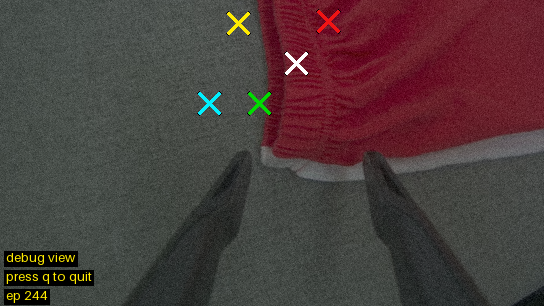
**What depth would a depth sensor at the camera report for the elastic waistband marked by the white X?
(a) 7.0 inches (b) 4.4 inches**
b

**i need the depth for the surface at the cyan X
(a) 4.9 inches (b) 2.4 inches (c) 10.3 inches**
a

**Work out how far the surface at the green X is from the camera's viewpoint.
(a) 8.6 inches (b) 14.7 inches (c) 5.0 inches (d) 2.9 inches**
c

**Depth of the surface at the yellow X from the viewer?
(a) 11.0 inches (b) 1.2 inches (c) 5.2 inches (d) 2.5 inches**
c

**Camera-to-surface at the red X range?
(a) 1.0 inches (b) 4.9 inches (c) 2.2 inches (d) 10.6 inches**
b

